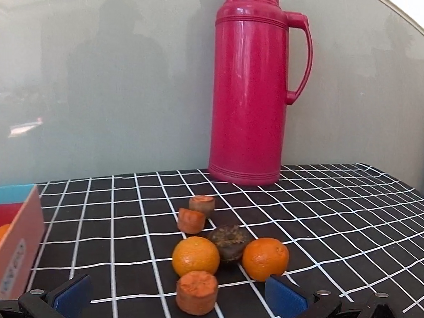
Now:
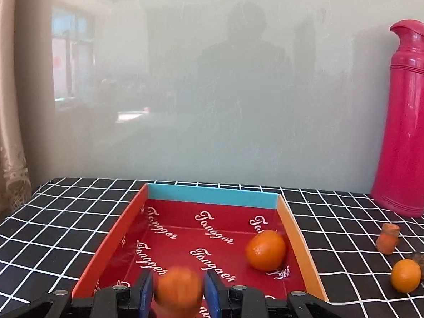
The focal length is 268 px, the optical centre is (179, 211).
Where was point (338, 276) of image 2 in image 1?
[97, 269]
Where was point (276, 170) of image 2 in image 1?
[92, 160]
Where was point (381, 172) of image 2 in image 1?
[214, 141]
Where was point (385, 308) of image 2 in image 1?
[153, 306]
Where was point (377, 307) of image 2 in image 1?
[142, 305]
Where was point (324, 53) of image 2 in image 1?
[135, 26]
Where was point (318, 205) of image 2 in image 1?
[125, 189]
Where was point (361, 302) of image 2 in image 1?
[114, 299]
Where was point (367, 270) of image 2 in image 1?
[148, 257]
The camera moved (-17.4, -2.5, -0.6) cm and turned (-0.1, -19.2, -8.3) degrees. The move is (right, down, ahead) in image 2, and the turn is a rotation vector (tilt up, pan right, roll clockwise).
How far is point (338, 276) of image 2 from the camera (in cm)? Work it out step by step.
In image 1: (97, 269)
Lens distortion: too large to triangulate
Depth: about 25.1 cm
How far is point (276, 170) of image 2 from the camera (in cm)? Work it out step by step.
In image 1: (92, 160)
Lens distortion: too large to triangulate
Depth: about 50.3 cm
